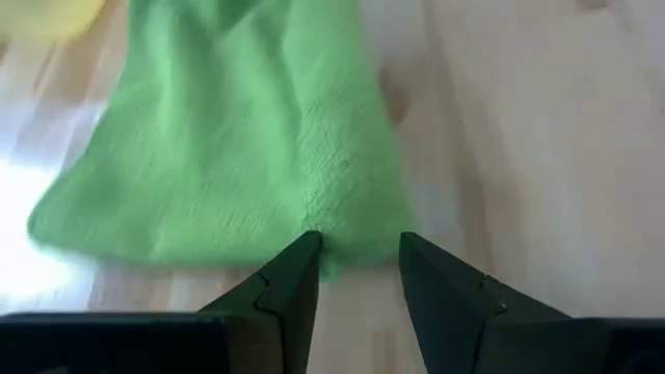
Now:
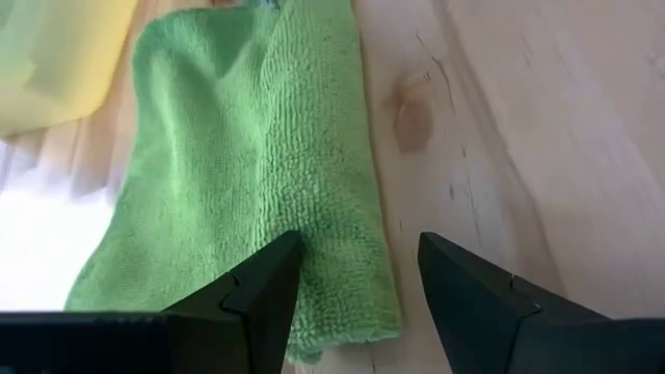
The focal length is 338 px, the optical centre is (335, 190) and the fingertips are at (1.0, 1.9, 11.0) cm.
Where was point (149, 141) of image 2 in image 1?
[137, 76]
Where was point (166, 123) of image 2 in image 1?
[158, 62]
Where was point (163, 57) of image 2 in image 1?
[166, 1]
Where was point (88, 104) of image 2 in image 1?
[70, 26]
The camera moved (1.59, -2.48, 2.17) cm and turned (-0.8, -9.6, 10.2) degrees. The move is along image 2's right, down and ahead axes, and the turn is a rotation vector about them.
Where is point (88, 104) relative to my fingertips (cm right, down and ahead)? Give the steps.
In image 1: (70, 26)
Lens distortion: small
Corrected for the turn = (70, 26) rotated by (0.8, 9.6, -10.2) degrees = (129, 78)
Parallax in x = 129 - 88 = 41 px
Pixels from centre = 129 - 335 = -206 px
Depth = (focal length · move right - pixels from centre · move ahead) / parallax = (338 · 1.59 - (-206) · 2.17) / 41 = (537.42 - (-447.02)) / 41 = 984.44 / 41 = 24.0 cm
Right of the camera ≈ -17.8 cm
Down from the camera ≈ -6.2 cm
From the fingertips = (right, down, depth) - fingertips = (-17.8, -6.2, 24.0) - (1.0, 1.9, 11.0) = (-18.8, -8.1, 13.0) cm
Between the fingers? no
